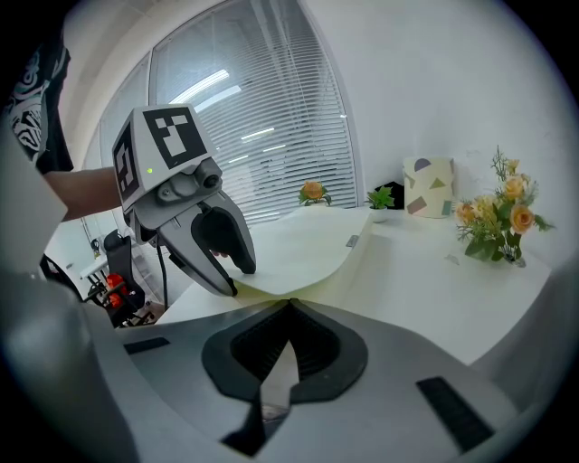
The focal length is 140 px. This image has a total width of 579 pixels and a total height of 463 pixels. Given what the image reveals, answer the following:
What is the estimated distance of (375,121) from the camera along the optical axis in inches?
16.87

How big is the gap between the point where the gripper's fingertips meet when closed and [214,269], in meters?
0.073

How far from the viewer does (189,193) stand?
0.109m

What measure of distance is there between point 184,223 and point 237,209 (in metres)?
0.077

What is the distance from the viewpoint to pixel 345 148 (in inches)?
21.01

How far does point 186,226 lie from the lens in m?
0.111

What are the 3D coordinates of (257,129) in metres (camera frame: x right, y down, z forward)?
(-0.153, -0.469, 0.537)

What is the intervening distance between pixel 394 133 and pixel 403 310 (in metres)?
0.678

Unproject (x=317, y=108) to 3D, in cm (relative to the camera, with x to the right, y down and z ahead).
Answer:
(11.8, -54.6, 48.3)

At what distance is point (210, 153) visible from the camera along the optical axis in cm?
11.8

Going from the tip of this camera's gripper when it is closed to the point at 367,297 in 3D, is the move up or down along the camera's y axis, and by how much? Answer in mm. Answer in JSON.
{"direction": "down", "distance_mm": 38}

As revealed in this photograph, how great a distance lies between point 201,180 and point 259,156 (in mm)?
556

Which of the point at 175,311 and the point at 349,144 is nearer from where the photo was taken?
the point at 175,311

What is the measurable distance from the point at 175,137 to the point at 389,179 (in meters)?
0.698

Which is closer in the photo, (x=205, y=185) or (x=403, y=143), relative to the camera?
(x=205, y=185)

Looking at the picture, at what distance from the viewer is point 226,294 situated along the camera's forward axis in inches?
5.26

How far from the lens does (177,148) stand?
0.086 m

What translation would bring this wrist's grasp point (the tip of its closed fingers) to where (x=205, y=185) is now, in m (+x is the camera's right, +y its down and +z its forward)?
(-0.082, -0.101, 0.019)

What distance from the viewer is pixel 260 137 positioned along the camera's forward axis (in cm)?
54.9

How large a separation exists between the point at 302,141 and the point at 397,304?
0.647 m

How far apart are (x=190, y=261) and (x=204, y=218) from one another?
0.060m

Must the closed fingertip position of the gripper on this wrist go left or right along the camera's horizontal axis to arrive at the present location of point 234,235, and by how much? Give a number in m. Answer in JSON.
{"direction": "left", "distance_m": 0.063}

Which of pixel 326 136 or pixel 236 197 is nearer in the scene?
pixel 326 136

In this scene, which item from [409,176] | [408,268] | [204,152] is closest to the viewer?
[204,152]

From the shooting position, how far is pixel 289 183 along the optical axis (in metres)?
0.616

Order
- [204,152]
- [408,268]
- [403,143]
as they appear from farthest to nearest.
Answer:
[403,143] > [408,268] > [204,152]

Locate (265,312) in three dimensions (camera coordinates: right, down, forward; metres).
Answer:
(-0.017, 0.055, 0.084)
